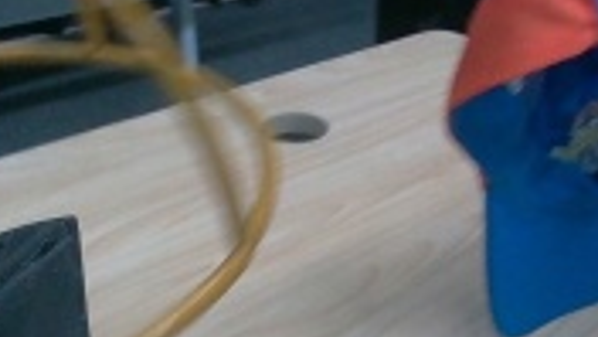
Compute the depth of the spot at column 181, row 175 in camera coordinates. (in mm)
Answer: 515 mm
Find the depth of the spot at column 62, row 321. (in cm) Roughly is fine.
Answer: 9 cm
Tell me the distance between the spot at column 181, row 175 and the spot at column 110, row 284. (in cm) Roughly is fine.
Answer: 12 cm
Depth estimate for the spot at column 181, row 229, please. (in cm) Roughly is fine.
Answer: 46 cm
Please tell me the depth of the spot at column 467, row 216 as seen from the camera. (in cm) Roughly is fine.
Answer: 47 cm
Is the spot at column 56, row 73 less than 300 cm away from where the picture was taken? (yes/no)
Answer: yes
